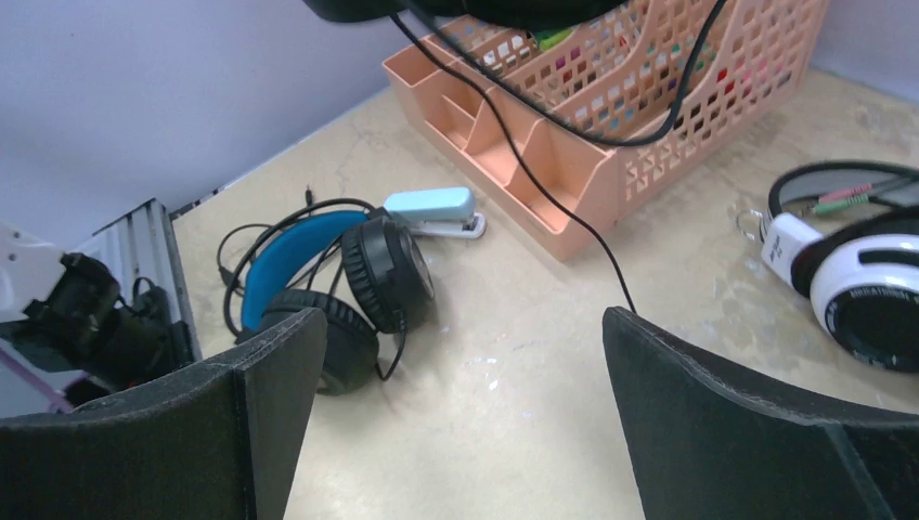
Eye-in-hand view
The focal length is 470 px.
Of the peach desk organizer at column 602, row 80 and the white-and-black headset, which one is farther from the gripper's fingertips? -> the peach desk organizer
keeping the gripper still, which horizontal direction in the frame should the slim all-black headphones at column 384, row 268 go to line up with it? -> right
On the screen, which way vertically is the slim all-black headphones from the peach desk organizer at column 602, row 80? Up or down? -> down
